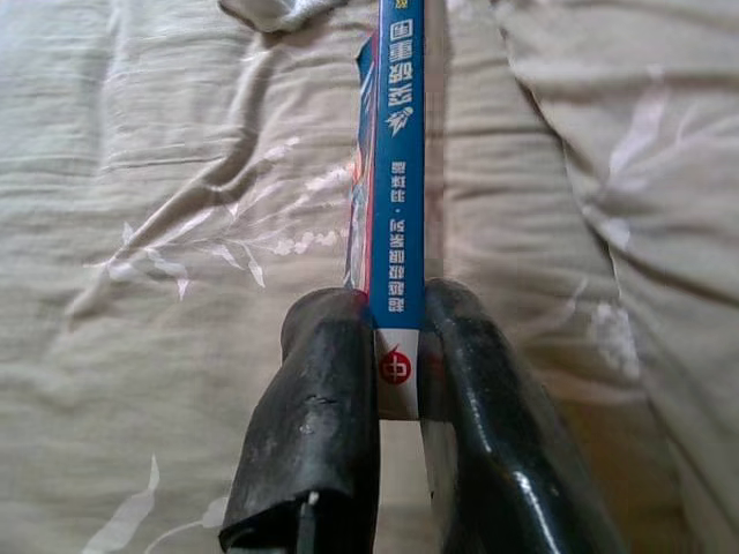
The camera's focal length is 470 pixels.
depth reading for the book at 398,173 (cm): 9.7
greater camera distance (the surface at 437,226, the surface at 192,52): surface at 192,52
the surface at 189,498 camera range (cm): 28.2
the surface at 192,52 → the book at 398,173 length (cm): 45.2
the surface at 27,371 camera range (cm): 33.0
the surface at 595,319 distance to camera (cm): 29.1
